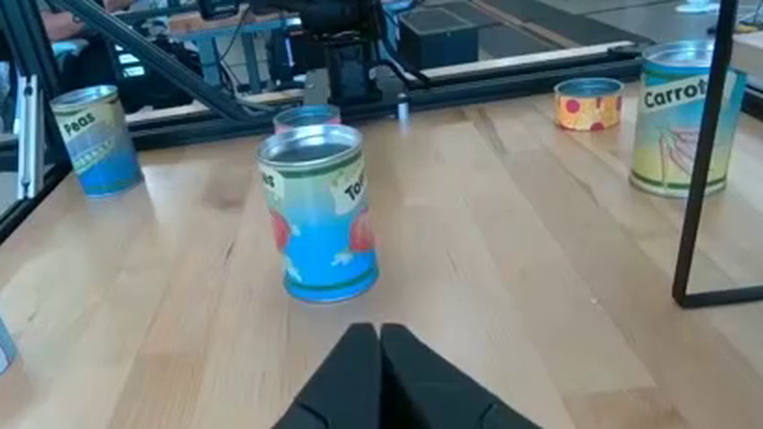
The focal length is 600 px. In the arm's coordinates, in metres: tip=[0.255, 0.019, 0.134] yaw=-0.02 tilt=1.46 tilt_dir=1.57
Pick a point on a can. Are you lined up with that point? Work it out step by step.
Can: at (312, 156)
Going straight down, the gripper lands: below the image
Offset right in the image ≈ -0.022 m
Offset up in the image ≈ 0.264 m
Image right, in the arm's axes = (cos(yaw), sin(yaw)) = (cos(-0.02), sin(-0.02)) = (1.000, -0.020)
Image up, in the arm's axes = (-sin(yaw), cos(yaw)) = (0.020, 1.000)
Move = offset right · image right + offset up · image up = -0.022 · (1.000, -0.020) + 0.264 · (0.020, 1.000) = (-0.017, 0.264) m
Goal = tip + move = (0.255, 0.019) + (-0.017, 0.264) = (0.238, 0.283) m
Length of the move = √((-0.017)² + 0.264²) = 0.265 m
Lined up (within 0.02 m)? 0.265 ≥ 0.02, so no
